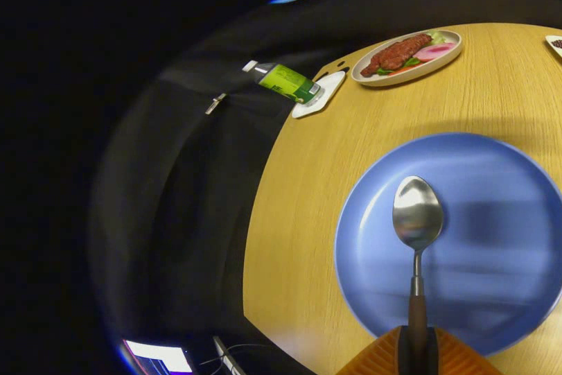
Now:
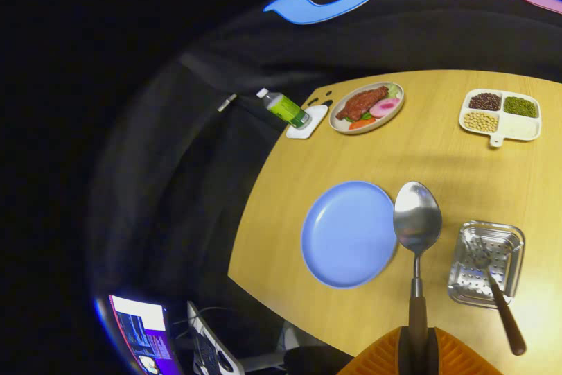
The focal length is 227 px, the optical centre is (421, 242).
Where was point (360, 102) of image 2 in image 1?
[396, 50]
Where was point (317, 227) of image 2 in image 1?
[366, 239]
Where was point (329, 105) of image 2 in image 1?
[346, 69]
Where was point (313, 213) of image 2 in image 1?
[353, 212]
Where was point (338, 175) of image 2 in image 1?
[388, 141]
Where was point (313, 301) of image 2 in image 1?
hidden
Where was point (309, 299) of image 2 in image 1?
hidden
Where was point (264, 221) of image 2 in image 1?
[274, 237]
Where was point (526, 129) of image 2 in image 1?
out of view
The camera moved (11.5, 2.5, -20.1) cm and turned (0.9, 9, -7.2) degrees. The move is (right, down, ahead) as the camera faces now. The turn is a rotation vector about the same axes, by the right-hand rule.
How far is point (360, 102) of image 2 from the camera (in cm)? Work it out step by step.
Match in image 1: (396, 50)
Lens distortion: too large to triangulate
Estimated depth: about 43.6 cm
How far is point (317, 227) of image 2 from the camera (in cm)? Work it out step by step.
Match in image 1: (366, 239)
Lens distortion: too large to triangulate
Estimated depth: about 40.8 cm
